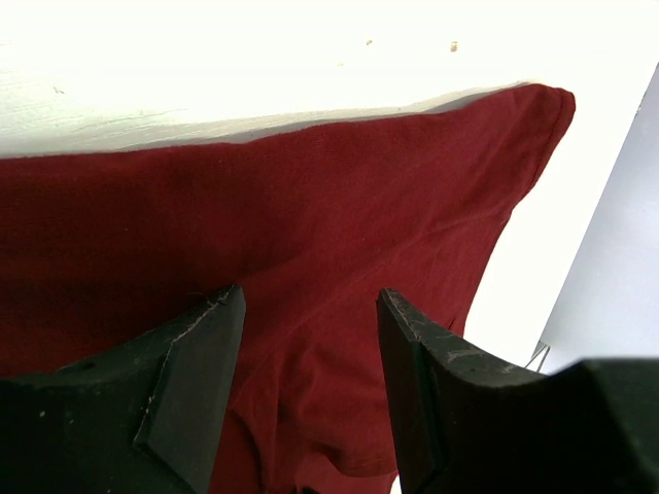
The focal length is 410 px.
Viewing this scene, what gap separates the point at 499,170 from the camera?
0.819 ft

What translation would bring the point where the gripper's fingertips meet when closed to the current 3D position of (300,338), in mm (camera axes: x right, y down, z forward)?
(-5, 23, 37)

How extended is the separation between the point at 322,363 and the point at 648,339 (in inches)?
23.37

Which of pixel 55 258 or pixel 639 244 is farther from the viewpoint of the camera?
pixel 639 244

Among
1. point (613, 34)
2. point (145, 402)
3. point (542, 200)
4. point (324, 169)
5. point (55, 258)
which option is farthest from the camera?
point (542, 200)

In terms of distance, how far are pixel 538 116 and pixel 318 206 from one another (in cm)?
17.9

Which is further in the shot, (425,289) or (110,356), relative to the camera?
(425,289)

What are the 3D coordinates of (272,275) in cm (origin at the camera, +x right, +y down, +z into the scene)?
(-1.9, 0.9, 15.7)

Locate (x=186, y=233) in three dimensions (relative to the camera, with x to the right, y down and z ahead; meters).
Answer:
(-0.042, -0.006, 0.125)

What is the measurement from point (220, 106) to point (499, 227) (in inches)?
9.34

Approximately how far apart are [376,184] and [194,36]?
0.095 meters

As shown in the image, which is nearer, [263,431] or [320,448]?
[263,431]

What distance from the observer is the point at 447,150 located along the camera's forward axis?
0.659ft

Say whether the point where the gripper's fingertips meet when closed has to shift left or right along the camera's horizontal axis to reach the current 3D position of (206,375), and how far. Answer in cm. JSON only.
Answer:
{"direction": "left", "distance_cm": 2.6}

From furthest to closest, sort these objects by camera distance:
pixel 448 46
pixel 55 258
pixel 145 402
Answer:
pixel 448 46, pixel 55 258, pixel 145 402

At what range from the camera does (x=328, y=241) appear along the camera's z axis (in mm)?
170

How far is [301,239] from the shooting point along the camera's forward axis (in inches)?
6.24

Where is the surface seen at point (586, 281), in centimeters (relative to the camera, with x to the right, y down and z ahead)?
(39.6, 4.6, 59.8)

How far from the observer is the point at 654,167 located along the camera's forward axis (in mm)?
487

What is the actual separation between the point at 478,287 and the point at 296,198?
23.7 centimetres

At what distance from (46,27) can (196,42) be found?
0.033 meters

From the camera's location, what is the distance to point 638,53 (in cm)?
35.2

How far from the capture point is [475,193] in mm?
242

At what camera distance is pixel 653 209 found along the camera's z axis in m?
0.505

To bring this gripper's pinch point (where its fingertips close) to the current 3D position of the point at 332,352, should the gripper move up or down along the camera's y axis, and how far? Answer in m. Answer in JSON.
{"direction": "down", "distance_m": 0.036}

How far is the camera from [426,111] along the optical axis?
18.5 centimetres

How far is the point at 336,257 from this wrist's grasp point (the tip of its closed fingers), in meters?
0.033
